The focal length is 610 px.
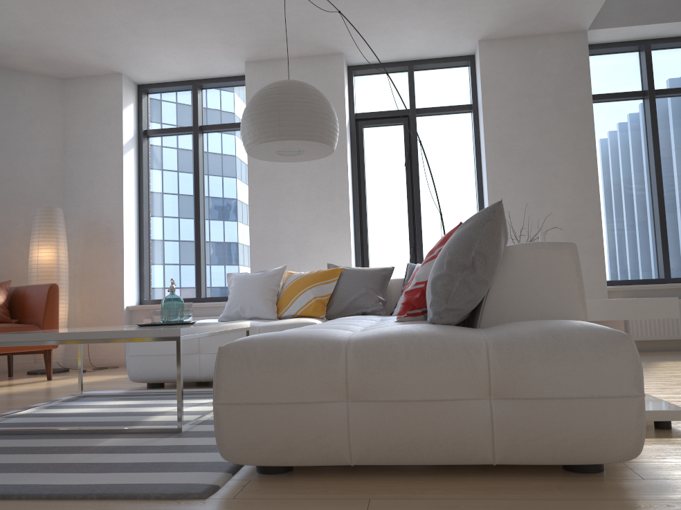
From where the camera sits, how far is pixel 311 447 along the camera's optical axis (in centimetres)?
181

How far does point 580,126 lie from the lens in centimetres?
569

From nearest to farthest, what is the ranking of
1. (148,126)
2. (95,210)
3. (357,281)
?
(357,281) < (95,210) < (148,126)

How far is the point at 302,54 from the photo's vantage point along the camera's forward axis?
19.8 feet

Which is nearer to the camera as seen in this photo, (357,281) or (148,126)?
(357,281)

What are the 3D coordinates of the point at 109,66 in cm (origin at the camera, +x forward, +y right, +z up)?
(613, -232, 189)

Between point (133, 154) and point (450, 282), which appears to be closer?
point (450, 282)

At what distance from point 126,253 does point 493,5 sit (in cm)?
418

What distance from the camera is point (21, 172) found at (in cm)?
606

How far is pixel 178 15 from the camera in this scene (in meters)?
5.13

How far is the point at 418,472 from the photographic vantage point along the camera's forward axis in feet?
6.15

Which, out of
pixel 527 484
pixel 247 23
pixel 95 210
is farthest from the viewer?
pixel 95 210

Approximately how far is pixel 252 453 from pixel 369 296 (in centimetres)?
285

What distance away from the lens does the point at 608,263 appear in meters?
6.01

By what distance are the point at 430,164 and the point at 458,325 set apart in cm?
342

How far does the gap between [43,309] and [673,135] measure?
5991 millimetres

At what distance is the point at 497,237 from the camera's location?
6.95 feet

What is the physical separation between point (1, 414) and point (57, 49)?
3783 millimetres

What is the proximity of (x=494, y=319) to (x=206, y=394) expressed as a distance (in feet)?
6.68

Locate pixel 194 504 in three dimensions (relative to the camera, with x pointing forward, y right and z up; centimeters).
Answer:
(164, -39, -67)

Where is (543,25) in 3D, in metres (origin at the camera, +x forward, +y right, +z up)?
(5.60, 1.85, 2.10)

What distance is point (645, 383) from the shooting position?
355 centimetres

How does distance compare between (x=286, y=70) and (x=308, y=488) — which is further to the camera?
(x=286, y=70)
